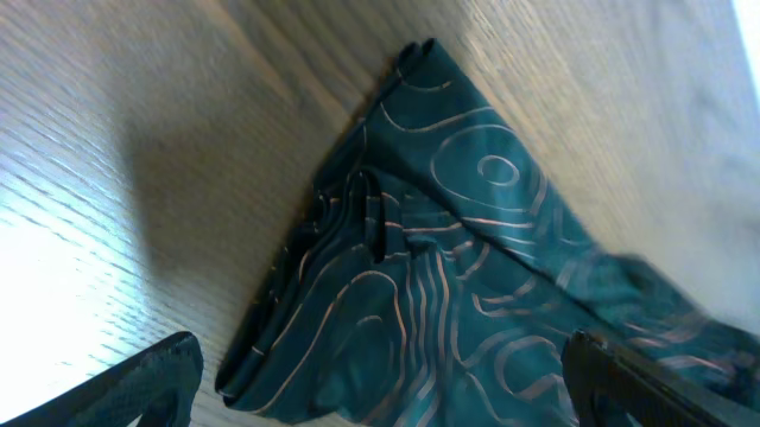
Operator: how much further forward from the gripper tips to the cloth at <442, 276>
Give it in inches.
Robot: Something like 4.3 inches.
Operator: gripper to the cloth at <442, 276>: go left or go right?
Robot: Right.
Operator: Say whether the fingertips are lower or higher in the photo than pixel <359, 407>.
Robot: The fingertips are higher in the photo.
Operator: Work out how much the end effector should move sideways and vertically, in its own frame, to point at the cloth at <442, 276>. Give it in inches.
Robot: Move 1.3 inches right and 2.2 inches down.
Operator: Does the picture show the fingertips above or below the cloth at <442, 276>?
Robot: In the picture, the fingertips are below the cloth at <442, 276>.
